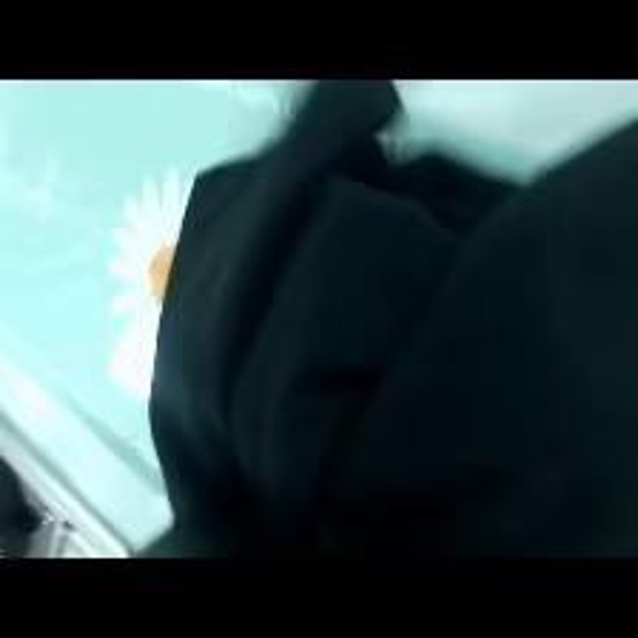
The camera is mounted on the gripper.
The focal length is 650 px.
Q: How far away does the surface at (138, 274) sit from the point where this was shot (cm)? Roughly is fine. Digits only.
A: 44
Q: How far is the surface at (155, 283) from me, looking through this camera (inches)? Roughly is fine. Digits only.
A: 17
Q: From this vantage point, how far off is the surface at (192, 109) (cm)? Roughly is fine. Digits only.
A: 39
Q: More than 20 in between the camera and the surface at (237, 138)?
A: No.
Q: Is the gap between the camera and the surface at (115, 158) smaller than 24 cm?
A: No.
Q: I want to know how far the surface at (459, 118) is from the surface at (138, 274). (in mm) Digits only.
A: 234
